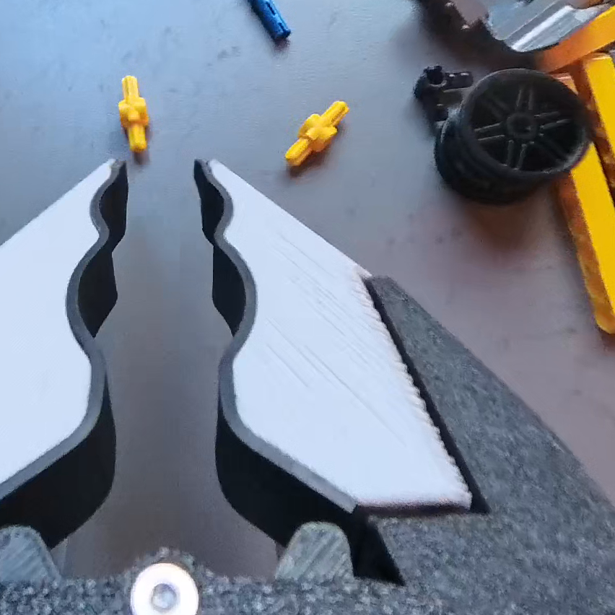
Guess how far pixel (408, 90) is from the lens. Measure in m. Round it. 0.17 metres
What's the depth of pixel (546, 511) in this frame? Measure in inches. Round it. 3 inches
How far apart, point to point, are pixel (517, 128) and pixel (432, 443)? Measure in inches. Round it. 4 inches
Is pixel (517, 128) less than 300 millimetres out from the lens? Yes
